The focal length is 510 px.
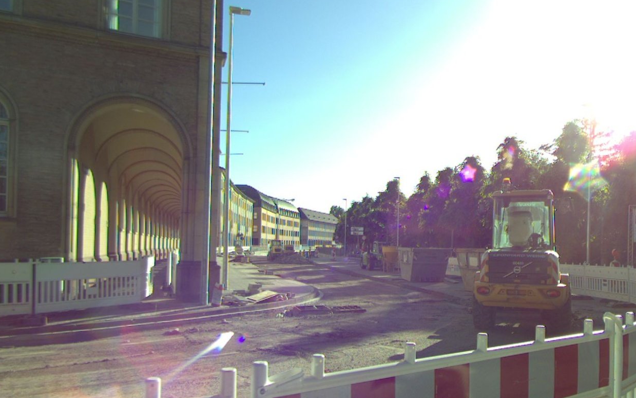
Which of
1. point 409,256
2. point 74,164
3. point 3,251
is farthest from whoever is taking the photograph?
point 409,256

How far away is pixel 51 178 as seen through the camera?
12.0 m

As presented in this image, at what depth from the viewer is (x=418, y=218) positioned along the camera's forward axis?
56.3 meters

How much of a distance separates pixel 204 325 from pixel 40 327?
8.97ft

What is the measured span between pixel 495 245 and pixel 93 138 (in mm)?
11767

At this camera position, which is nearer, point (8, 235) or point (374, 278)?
point (8, 235)

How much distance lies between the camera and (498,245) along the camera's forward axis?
9.46 metres

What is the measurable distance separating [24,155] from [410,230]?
6050 centimetres

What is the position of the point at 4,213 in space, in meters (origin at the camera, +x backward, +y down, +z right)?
(-11.63, 0.33, -6.66)

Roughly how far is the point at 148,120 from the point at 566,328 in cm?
1265

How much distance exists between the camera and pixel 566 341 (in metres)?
7.36

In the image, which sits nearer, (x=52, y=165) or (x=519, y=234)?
(x=519, y=234)

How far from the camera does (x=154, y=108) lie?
12.9 metres

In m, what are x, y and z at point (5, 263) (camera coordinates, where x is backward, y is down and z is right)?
(-9.73, 1.14, -5.61)

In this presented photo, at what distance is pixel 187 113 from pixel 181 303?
4499 mm

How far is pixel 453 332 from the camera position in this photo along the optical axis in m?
9.02

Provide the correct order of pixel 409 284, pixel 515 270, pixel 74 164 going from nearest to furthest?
pixel 515 270 < pixel 74 164 < pixel 409 284

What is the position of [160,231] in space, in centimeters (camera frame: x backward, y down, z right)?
(-4501, 275, -1339)

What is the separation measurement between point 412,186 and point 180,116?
52.9m

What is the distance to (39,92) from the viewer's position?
39.6 ft

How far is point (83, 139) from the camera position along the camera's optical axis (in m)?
14.4

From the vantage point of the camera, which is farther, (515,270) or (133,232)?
(133,232)

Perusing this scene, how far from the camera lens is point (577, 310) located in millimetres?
11280
